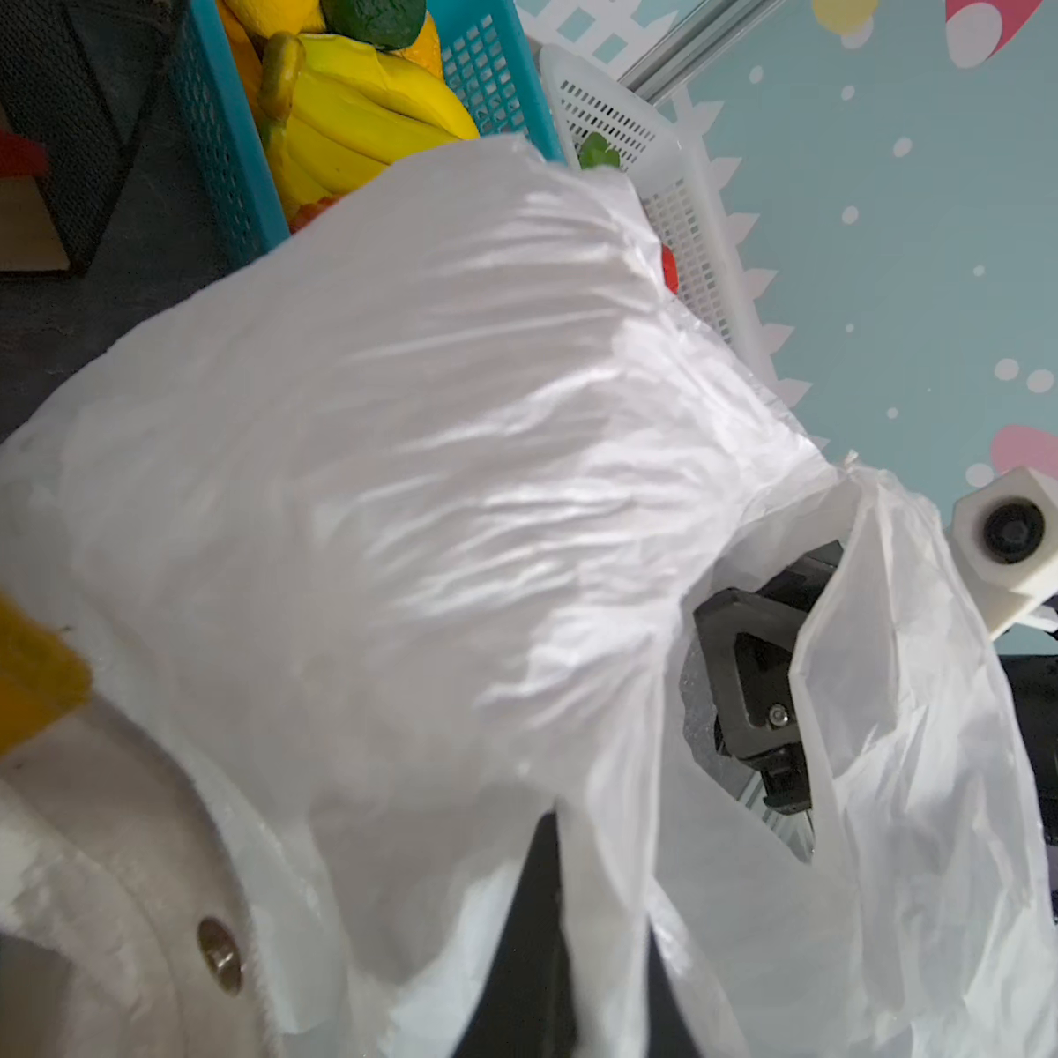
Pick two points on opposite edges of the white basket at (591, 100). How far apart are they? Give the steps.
Actual size ≈ 30.3 cm
Edges: (545, 46), (743, 287)
Apparent size = √((743 - 545)² + (287 - 46)²) = 312 px
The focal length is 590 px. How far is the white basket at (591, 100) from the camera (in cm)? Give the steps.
Depth = focal length · actual size / apparent size = 590 · 30.3 / 312 = 57.3 cm
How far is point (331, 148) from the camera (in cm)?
36.1
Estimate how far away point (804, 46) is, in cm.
58.8
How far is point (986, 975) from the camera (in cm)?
13.3
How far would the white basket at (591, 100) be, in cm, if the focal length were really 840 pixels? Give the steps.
Depth = focal length · actual size / apparent size = 840 · 30.3 / 312 = 81.6 cm
